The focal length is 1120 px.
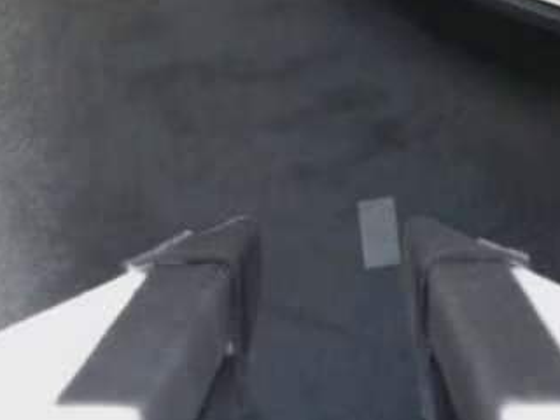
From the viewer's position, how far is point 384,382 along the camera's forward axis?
0.29 meters

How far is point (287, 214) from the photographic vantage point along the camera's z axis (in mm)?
308

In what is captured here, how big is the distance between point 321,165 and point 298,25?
4.3cm

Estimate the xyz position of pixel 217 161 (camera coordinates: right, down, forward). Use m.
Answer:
(-0.017, -0.014, 0.316)

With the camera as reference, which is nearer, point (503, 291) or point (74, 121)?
point (503, 291)

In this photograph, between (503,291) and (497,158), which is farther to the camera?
(497,158)

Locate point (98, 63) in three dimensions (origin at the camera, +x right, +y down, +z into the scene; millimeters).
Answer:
(-53, -43, 330)

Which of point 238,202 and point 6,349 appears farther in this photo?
point 238,202

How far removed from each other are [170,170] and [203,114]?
19mm

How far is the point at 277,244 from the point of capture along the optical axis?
0.31m

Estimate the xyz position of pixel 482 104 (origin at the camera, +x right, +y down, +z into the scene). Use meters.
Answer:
(0.056, -0.029, 0.307)

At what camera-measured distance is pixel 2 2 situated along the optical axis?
0.34 m

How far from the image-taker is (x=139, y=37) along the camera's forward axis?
1.084 ft

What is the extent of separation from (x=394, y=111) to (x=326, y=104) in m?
0.02

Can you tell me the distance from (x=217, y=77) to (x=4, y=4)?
7.2 centimetres

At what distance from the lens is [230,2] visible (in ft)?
1.08

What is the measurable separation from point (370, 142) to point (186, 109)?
5.4 centimetres

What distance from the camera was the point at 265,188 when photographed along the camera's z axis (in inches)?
12.27

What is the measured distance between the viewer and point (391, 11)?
12.53 inches

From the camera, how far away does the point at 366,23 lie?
0.32m

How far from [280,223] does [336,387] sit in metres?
0.05
